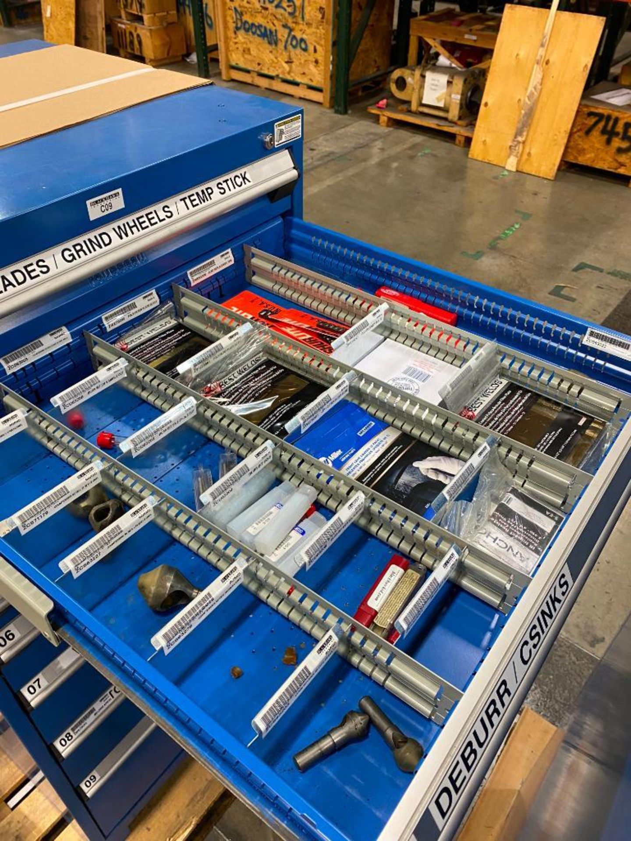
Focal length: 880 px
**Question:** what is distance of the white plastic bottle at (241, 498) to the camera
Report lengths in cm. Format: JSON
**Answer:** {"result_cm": 110}

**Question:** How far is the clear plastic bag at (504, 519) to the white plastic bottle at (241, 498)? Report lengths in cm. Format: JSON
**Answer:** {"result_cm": 33}

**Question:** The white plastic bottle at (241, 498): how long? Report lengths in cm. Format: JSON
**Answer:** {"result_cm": 10}

